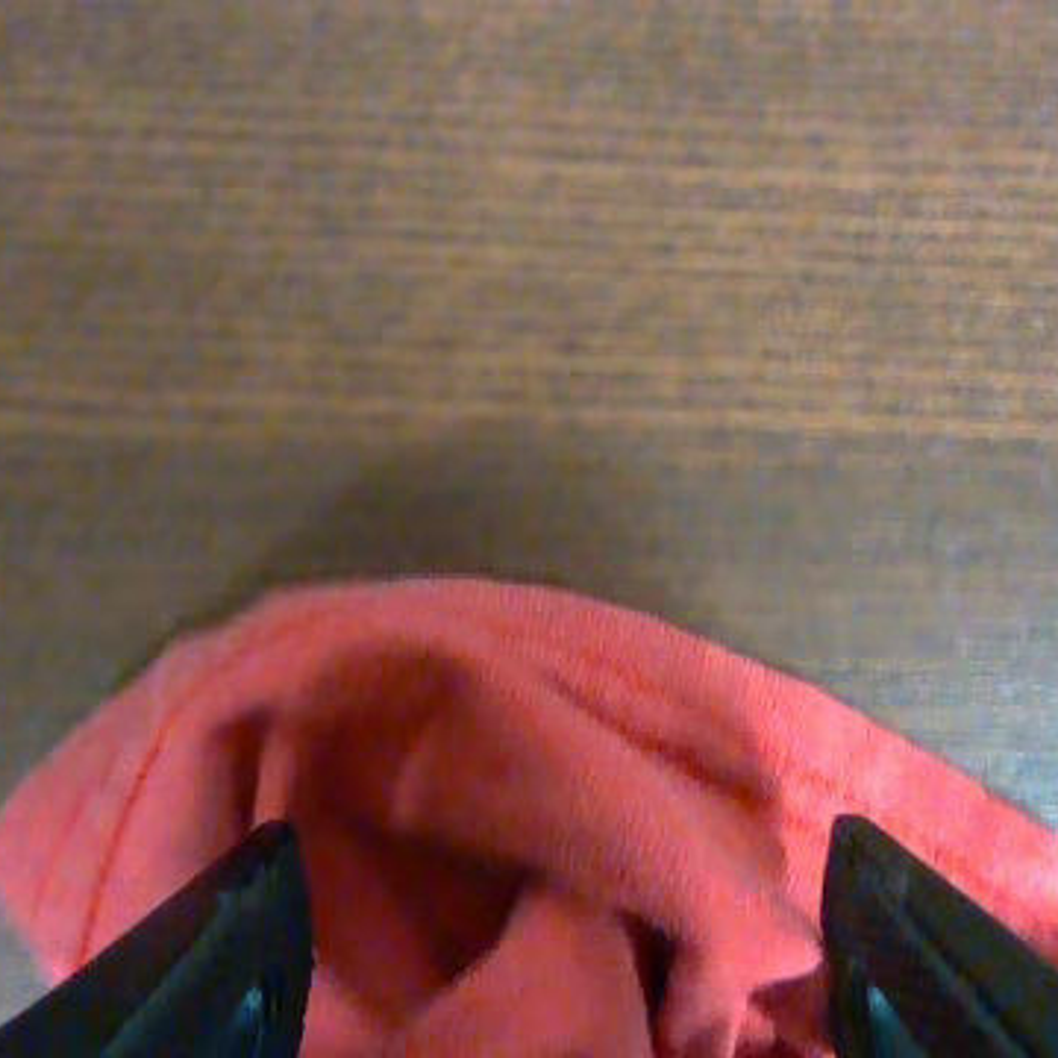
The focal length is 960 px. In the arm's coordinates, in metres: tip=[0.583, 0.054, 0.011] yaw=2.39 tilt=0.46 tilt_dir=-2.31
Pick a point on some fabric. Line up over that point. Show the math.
Fabric: pixel (559, 783)
Going straight down, the gripper lands at: (565, 847)
Gap right in the picture ≈ 0.000 m
Gap up in the picture ≈ 0.006 m
Picture right, in the arm's axes = (cos(yaw), sin(yaw)) = (cos(2.39), sin(2.39)) = (-0.731, 0.683)
Picture up, in the arm's axes = (-sin(yaw), cos(yaw)) = (-0.683, -0.731)
Move = gap right × picture right + gap up × picture up = 0.000 × (-0.731, 0.683) + 0.006 × (-0.683, -0.731) = (-0.004, -0.004) m
Goal = tip + move = (0.583, 0.054) + (-0.004, -0.004) = (0.579, 0.050) m
Length of the move = √((-0.004)² + (-0.004)²) = 0.006 m
Lined up already (within 0.02 m)? 0.006 < 0.02, so yes
